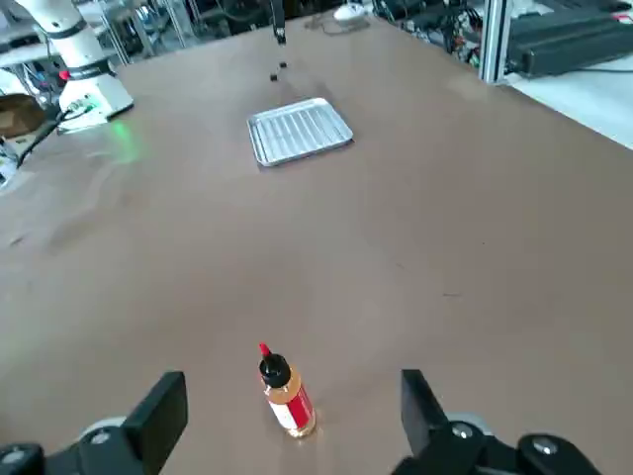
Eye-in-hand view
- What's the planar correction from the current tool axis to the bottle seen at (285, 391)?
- 0.018 meters left, 0.084 meters down
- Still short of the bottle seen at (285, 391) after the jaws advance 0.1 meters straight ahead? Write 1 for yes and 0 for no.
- 1
